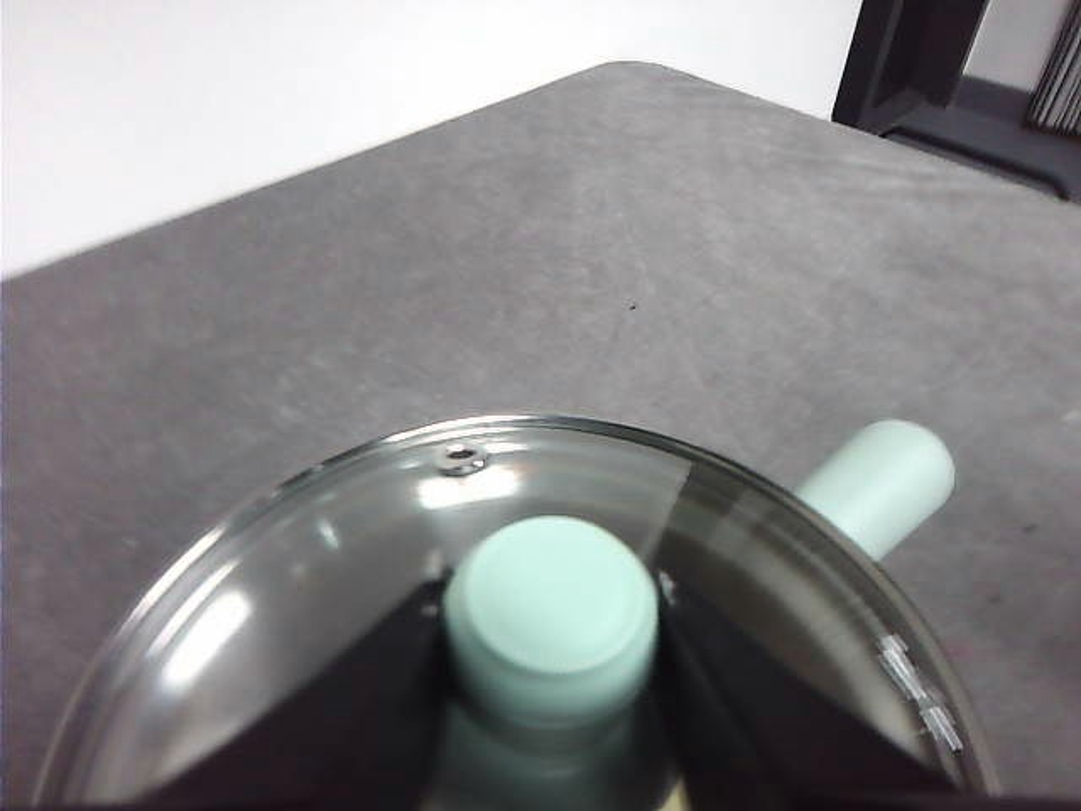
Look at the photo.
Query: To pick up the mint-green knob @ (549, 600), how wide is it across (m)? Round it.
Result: Something like 0.03 meters.
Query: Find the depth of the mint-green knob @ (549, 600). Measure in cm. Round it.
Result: 10 centimeters.
